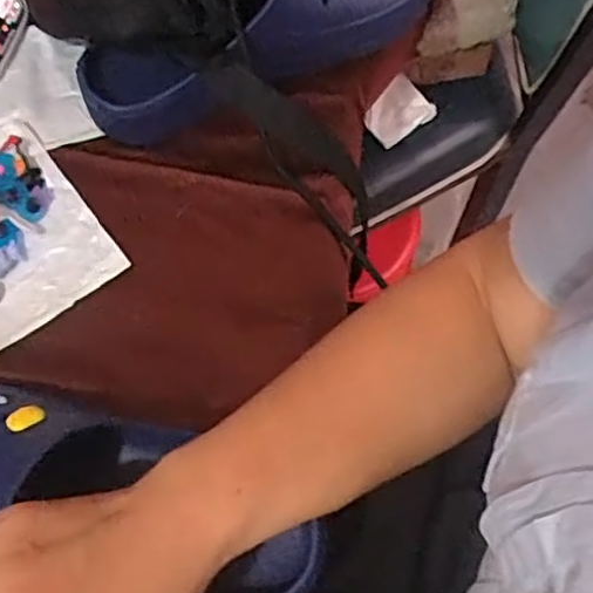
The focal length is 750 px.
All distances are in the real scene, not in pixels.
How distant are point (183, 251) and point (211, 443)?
6.76 inches

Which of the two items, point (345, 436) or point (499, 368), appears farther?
point (499, 368)

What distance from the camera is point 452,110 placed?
2.543 ft

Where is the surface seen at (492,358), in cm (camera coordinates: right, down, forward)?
(10.3, 3.2, 40.7)

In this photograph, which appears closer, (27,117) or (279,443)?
(279,443)

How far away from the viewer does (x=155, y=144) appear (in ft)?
1.637

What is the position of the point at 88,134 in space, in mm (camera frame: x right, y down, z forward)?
(-148, -116, 521)

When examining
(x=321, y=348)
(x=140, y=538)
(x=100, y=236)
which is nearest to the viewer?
(x=140, y=538)

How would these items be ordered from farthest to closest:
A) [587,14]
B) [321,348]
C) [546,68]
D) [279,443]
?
[546,68], [587,14], [321,348], [279,443]

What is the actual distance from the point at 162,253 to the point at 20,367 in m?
0.114

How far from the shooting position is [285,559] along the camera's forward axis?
1.280 feet

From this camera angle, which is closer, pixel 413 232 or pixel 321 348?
pixel 321 348

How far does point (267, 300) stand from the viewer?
1.589 feet

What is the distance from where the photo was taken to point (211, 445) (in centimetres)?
34.8

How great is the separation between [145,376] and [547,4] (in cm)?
47.0

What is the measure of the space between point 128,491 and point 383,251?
598mm

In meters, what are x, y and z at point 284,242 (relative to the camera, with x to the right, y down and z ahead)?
(-0.009, -0.036, 0.498)

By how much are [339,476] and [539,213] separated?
0.487ft

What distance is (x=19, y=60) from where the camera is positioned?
540mm

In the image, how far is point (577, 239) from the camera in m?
0.323

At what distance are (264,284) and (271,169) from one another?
0.262 ft

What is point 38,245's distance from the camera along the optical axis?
0.480m

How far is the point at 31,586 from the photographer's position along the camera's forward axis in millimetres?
283
